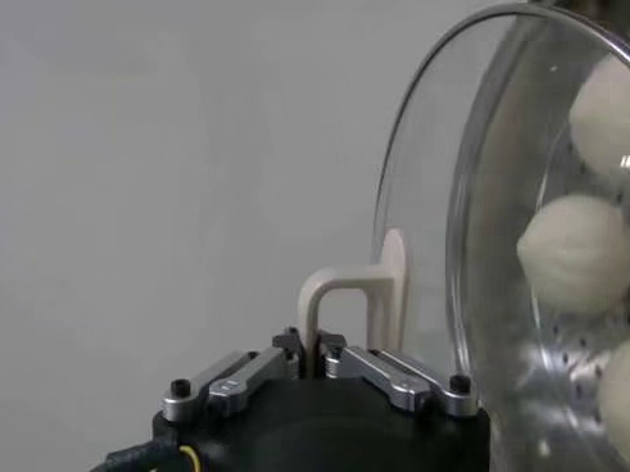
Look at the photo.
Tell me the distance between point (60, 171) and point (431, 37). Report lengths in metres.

0.490 metres.

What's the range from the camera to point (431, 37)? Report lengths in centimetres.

53.4 centimetres.

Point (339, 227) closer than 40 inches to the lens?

Yep.

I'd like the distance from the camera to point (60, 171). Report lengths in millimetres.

508 millimetres.

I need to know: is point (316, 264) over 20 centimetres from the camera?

Yep.

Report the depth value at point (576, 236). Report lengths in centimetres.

27.3 centimetres.

